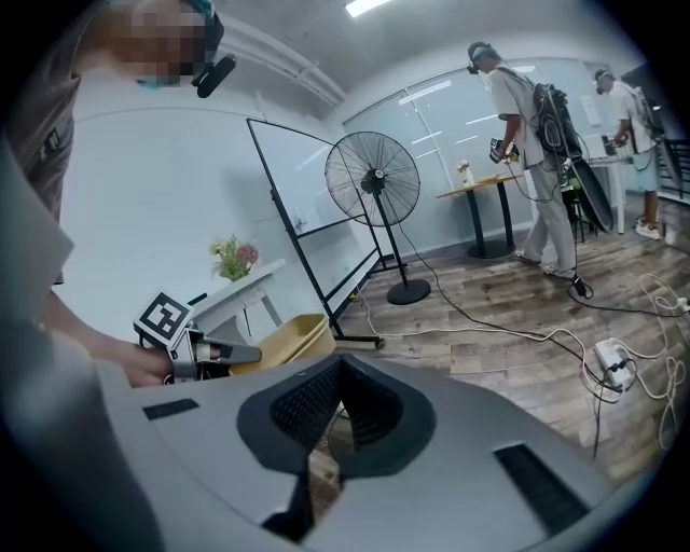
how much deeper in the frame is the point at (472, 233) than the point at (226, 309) About 1.68 metres
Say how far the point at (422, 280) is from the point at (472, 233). About 1.39 metres
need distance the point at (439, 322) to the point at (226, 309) About 1.14 metres
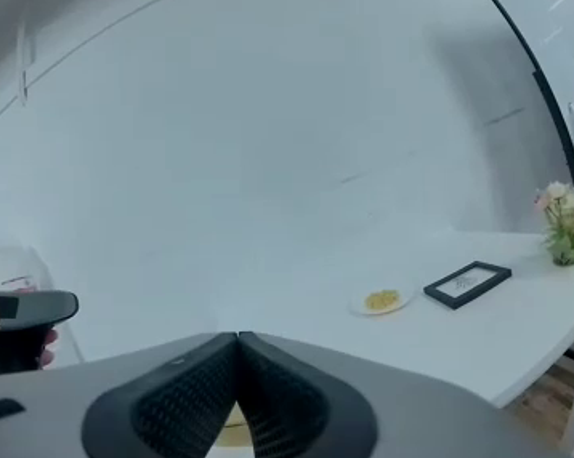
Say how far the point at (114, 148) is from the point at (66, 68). About 0.62 metres
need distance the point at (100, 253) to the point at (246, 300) About 0.61 metres
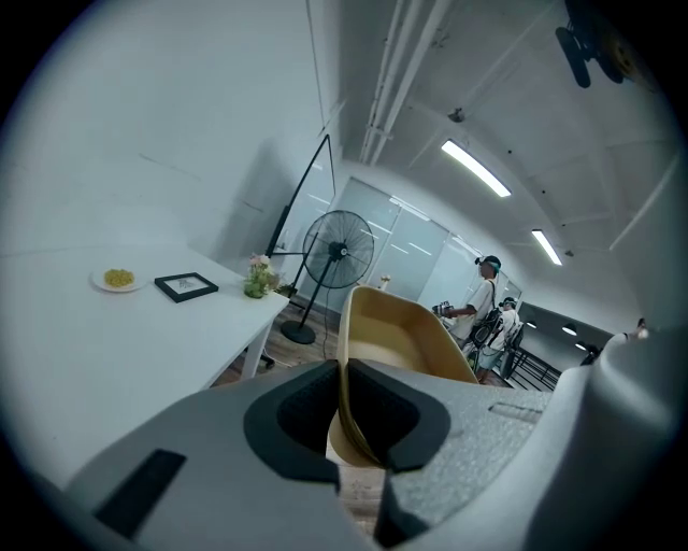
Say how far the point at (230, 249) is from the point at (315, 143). About 1.39 metres
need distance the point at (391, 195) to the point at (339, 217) About 1.90 metres
